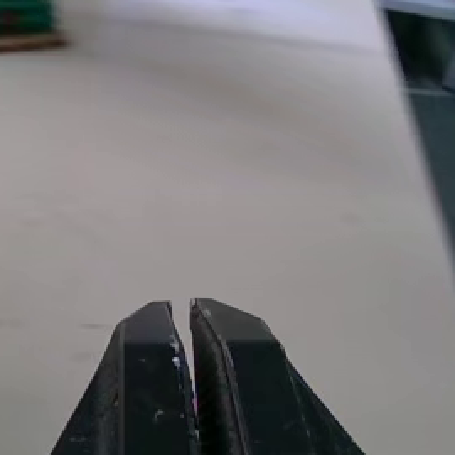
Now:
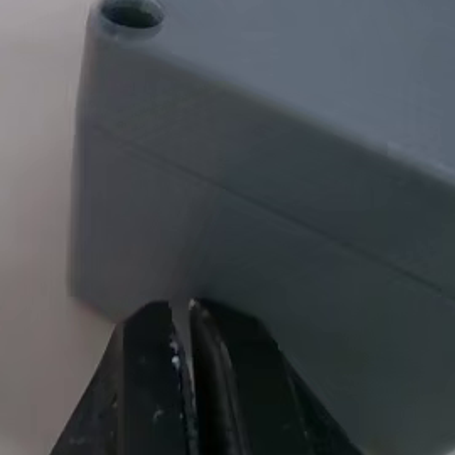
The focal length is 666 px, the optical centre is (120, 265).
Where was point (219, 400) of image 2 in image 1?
on the gripper
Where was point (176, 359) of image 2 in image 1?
on the gripper
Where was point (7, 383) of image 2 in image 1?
out of view
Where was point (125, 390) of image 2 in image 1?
on the gripper
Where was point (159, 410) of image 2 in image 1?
on the gripper
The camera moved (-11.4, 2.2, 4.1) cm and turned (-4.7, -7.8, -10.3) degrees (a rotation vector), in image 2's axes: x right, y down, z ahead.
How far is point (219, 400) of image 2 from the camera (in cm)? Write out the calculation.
Same point in image 1: it moves with the camera, so can't triangulate
Depth by eye: about 7.4 cm
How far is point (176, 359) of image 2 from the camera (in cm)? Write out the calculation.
Same point in image 1: it moves with the camera, so can't triangulate
Depth by eye: about 7.9 cm
